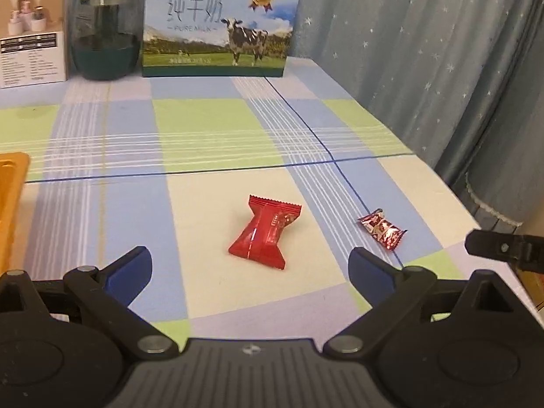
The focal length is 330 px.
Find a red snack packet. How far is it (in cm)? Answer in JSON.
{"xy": [257, 242], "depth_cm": 28.2}
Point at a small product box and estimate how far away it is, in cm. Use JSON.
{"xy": [31, 9], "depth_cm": 39.4}
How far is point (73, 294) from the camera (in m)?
0.077
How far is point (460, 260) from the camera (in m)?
0.323
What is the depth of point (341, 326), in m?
0.247
